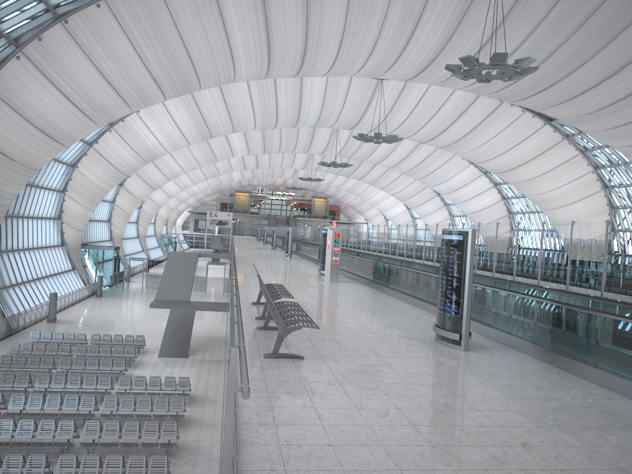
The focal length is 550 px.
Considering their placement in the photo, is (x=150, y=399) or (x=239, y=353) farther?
(x=150, y=399)

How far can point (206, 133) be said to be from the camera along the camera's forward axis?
158ft

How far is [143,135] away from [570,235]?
40115 millimetres

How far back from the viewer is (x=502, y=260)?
41.8ft

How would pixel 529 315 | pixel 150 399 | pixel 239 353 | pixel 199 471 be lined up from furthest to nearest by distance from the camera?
pixel 150 399
pixel 199 471
pixel 529 315
pixel 239 353

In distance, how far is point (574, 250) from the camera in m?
10.1

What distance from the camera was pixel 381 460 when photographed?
13.4 feet

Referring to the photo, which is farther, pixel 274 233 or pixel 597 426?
pixel 274 233

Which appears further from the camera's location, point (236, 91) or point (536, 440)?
point (236, 91)

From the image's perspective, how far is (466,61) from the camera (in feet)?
75.9

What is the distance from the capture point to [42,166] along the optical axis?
102ft

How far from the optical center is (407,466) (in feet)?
13.2

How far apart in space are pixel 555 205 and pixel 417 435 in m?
54.2

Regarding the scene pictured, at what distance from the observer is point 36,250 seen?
3993cm

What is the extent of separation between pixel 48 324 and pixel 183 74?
57.0 feet

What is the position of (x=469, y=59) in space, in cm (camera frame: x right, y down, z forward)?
(646, -744, 2294)

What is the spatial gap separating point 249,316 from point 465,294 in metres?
4.10

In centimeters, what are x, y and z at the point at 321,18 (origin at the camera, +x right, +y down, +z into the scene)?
(29, -1093, 2742)

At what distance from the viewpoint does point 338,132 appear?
209 ft

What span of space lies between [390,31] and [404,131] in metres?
23.0

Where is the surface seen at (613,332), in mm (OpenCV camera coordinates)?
(3681, 1186, 6766)

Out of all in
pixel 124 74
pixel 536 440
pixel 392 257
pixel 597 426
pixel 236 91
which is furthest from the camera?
pixel 236 91

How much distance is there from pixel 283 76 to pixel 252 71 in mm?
2996
